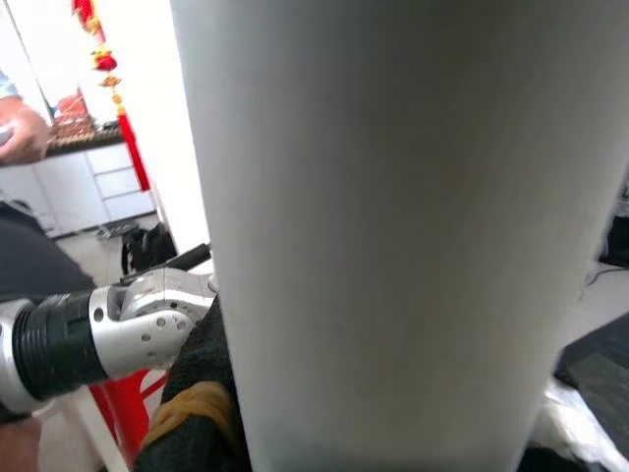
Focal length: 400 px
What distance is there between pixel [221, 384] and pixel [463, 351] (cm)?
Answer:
4.2 centimeters
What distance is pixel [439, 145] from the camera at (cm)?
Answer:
Estimated at 4.5 centimeters.
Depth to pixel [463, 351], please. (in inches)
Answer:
2.1 inches or so.
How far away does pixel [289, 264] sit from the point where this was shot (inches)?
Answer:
That's 2.1 inches.
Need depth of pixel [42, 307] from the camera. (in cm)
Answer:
I'd estimate 23.3 centimeters.
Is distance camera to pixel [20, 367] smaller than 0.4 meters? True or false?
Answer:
true
